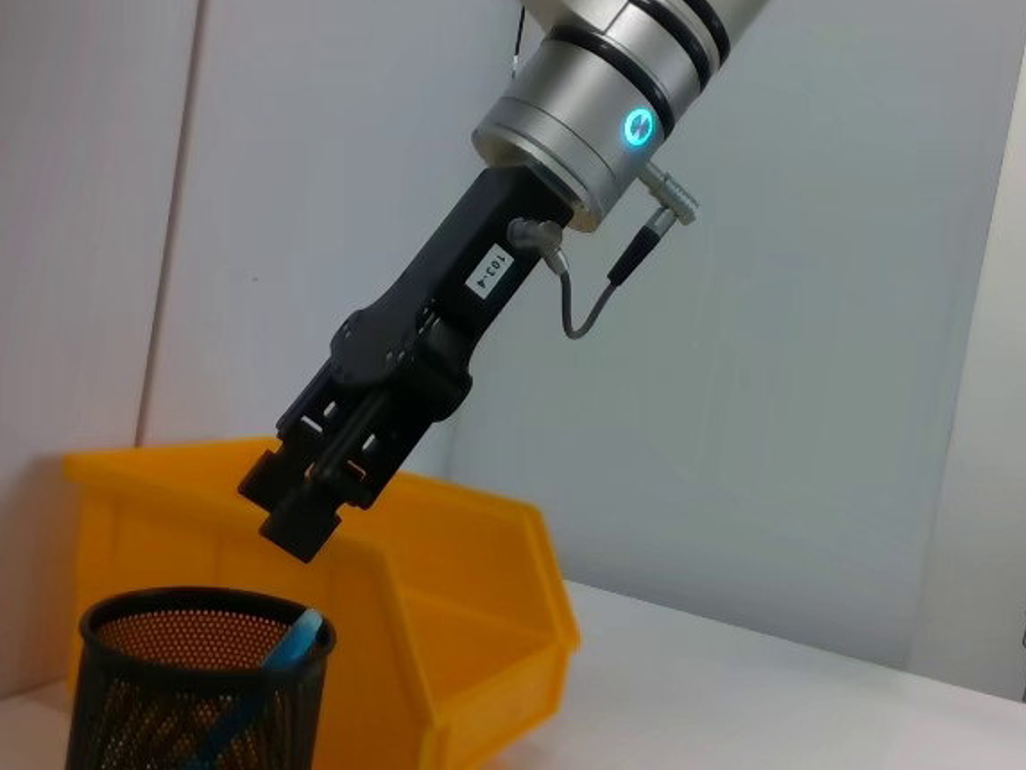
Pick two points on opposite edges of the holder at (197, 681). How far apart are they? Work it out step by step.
Physical span ≈ 7.5 cm
Edges: (77, 678), (324, 678)
Span in pixels = 324 - 77 = 247 px
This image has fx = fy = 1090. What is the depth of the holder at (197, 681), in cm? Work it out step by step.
Distance from the camera = focal length × physical span / span in pixels = 1090 × 7.5 / 247 = 33.1 cm
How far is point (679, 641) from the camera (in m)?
0.761
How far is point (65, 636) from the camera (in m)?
0.547
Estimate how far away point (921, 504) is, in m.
0.812
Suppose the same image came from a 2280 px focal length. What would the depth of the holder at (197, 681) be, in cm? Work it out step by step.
Distance from the camera = focal length × physical span / span in pixels = 2280 × 7.5 / 247 = 69.2 cm
